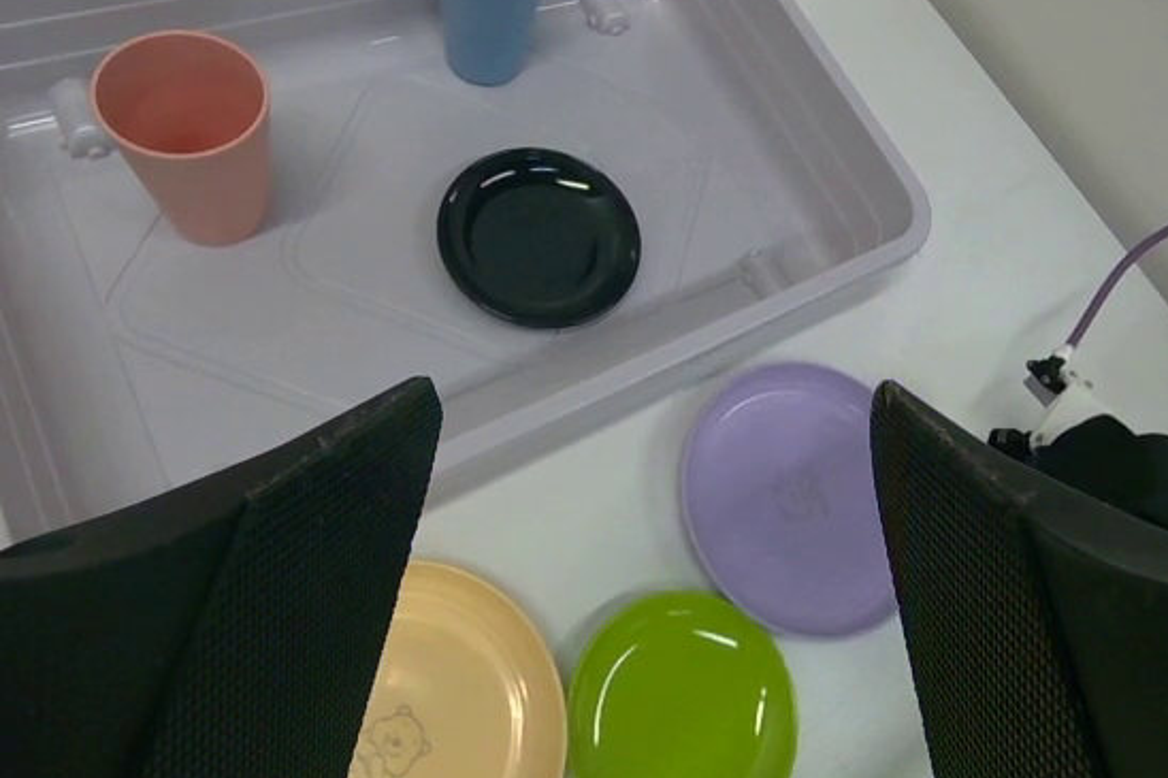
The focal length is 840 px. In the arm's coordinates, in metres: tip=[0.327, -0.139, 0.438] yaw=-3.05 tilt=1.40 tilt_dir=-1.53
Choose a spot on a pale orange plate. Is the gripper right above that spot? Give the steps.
Pale orange plate: at (465, 727)
Where the gripper would land: (464, 648)
Offset right in the image ≈ 0.006 m
Offset up in the image ≈ -0.043 m
Image right, in the arm's axes = (cos(yaw), sin(yaw)) = (cos(-3.05), sin(-3.05)) = (-0.996, -0.091)
Image up, in the arm's axes = (-sin(yaw), cos(yaw)) = (0.091, -0.996)
Move = offset right × image right + offset up × image up = 0.006 × (-0.996, -0.091) + (-0.043) × (0.091, -0.996) = (-0.010, 0.042) m
New position = tip + move = (0.327, -0.139) + (-0.010, 0.042) = (0.317, -0.097) m
Length of the move = √((-0.010)² + 0.042²) = 0.043 m
Lined up (within 0.02 m)? 0.043 ≥ 0.02, so no
